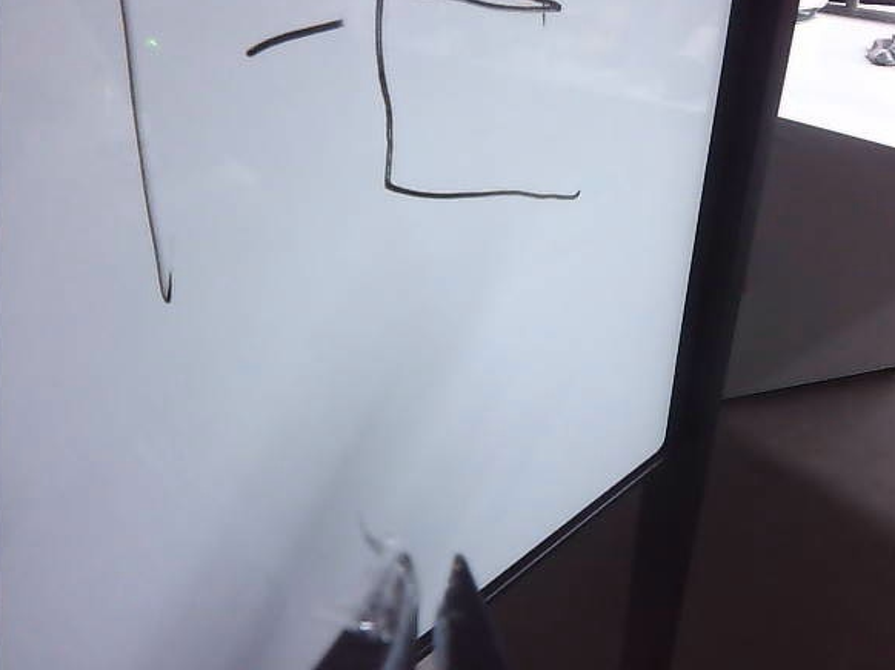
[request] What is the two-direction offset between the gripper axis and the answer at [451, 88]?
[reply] left by 8 mm and up by 28 mm
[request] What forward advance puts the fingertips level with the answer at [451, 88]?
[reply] 179 mm
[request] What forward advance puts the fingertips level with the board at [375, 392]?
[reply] 154 mm
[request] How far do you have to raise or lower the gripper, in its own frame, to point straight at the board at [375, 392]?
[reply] down by 82 mm
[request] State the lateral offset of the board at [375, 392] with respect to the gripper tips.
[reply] left by 39 mm
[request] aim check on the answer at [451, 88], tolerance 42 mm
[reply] yes
